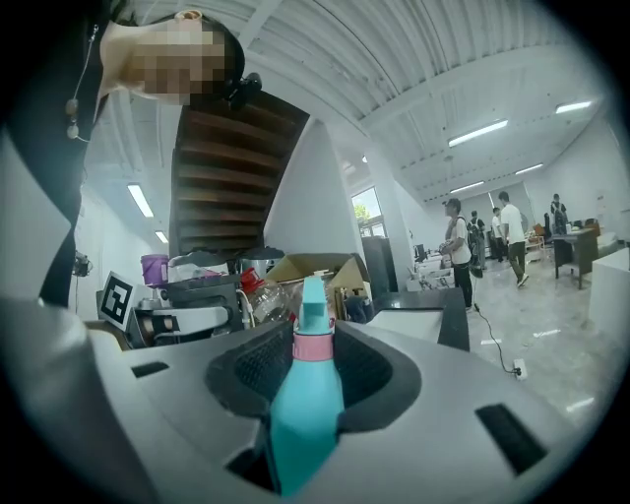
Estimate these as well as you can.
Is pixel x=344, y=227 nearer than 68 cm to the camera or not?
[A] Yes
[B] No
B
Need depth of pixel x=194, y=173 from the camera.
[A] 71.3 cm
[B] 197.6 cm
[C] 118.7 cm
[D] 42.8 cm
C
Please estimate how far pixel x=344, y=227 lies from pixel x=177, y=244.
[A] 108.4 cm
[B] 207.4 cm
B
